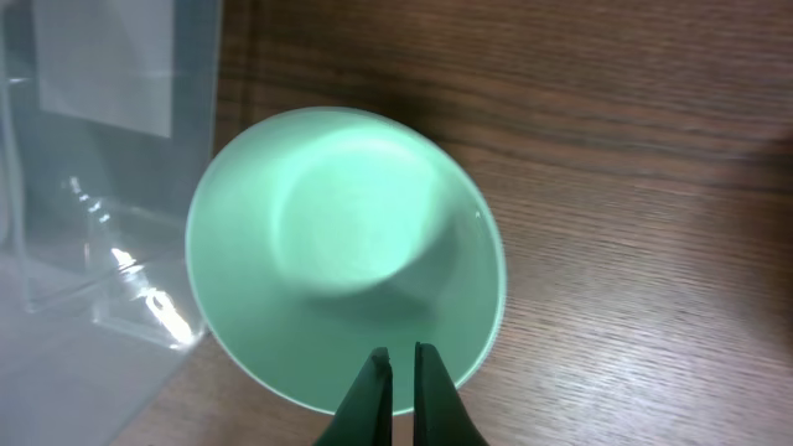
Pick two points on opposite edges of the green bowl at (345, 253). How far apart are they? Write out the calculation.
Physical size ~ 12.1 cm
Edge pixels: (187, 260), (504, 260)
Size in pixels = 504 - 187 = 317 px
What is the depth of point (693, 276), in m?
0.168
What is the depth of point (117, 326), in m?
0.232
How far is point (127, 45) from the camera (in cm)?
18.2
